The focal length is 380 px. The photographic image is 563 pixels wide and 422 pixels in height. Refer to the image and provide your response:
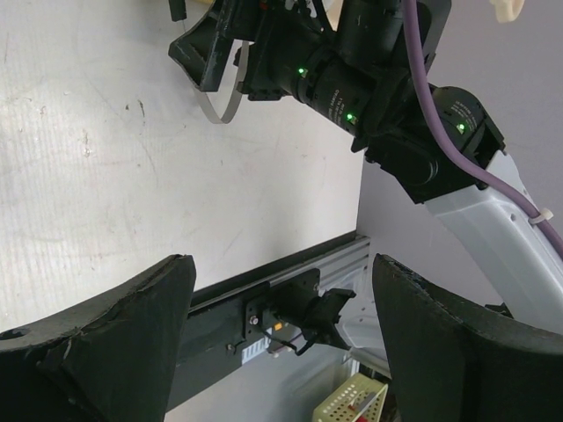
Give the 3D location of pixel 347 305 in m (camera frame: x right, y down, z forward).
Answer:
(0.096, 0.139, 0.558)

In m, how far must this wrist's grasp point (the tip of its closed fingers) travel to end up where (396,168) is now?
0.17

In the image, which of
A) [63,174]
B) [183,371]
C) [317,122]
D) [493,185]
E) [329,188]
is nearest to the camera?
[493,185]

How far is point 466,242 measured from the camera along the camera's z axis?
0.991 feet

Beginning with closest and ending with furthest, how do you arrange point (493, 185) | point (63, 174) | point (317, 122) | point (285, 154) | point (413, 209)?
point (493, 185) → point (63, 174) → point (285, 154) → point (317, 122) → point (413, 209)

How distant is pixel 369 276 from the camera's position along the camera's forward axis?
92.9 centimetres

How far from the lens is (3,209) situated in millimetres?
325

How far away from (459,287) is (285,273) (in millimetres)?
385

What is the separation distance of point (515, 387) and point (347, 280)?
0.81 metres

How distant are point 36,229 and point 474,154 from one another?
38.3 centimetres

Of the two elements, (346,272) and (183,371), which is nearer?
(183,371)

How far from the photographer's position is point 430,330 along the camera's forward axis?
0.09 m

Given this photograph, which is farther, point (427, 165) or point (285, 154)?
point (285, 154)

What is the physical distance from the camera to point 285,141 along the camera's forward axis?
0.58m

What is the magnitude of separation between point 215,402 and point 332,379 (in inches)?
15.19

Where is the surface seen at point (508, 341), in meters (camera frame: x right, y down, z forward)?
(0.040, 0.023, 0.065)

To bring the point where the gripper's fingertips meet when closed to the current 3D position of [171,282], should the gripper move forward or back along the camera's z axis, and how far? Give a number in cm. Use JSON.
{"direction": "back", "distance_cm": 2.5}

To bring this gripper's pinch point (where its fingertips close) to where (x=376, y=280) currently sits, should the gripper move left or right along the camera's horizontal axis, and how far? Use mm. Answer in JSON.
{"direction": "right", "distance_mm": 36}

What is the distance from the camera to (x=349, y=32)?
0.27 metres

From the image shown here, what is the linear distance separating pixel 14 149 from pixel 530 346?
1.247 feet

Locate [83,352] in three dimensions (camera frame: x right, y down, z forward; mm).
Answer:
(-37, 26, 71)

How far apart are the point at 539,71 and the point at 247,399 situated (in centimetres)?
73.7

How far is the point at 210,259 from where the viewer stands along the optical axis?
1.698ft

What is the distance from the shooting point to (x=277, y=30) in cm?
32.2

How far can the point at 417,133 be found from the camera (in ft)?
0.91

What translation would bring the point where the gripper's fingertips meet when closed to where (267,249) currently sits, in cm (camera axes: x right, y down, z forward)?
(-2.1, 4.1, 45.7)

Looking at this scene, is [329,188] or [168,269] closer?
[168,269]
